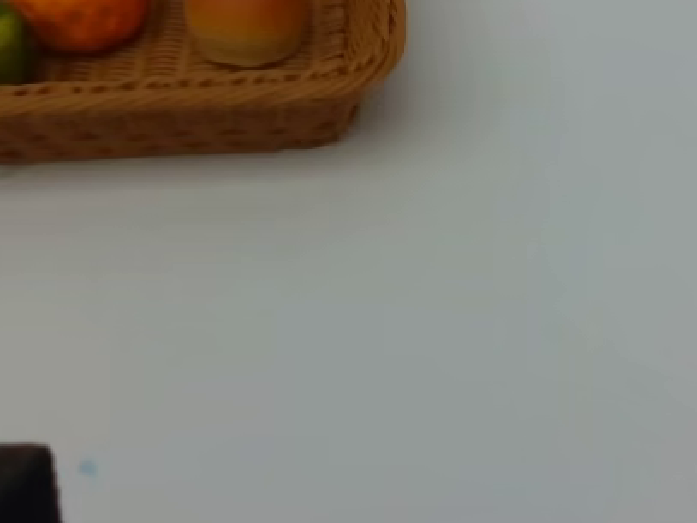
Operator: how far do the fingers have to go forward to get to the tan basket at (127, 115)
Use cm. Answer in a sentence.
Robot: Projected onto the approach axis, the distance from the fingertips to the tan basket at (127, 115) comes to 39.4 centimetres.
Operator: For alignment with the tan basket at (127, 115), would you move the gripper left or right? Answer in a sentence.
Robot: To line up with the tan basket at (127, 115), the gripper must shift left.
